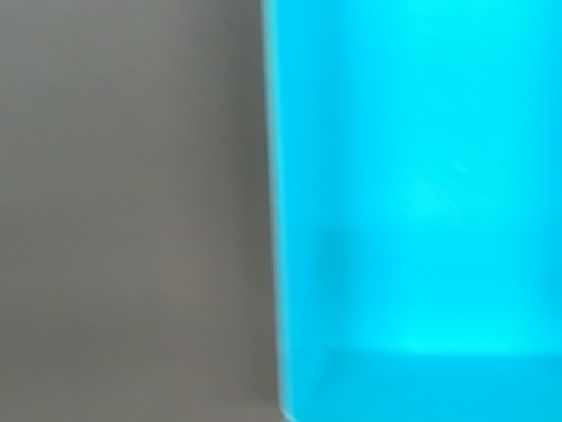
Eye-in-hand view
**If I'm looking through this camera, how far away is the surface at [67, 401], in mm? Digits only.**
684

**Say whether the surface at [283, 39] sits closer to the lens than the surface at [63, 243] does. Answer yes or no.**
yes

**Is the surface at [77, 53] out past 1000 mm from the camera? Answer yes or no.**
no

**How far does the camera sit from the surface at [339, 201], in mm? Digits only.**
594

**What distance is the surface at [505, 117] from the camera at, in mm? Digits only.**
553

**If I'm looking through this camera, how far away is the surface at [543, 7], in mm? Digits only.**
528

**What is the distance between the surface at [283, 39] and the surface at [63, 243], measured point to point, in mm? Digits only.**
264

